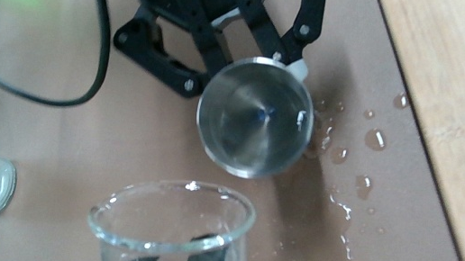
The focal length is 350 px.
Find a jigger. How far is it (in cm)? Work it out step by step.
Position in the image: (254, 117)
Opposite edges: (213, 77), (296, 160)
Apparent size = sqrt((296 - 213)^2 + (160 - 77)^2) = 117 px
Actual size: about 5.5 cm
Depth = focal length * actual size / apparent size = 350 * 5.5 / 117 = 16.5 cm
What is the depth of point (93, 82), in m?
0.409
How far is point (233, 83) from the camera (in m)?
0.168
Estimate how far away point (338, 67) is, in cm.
25.3
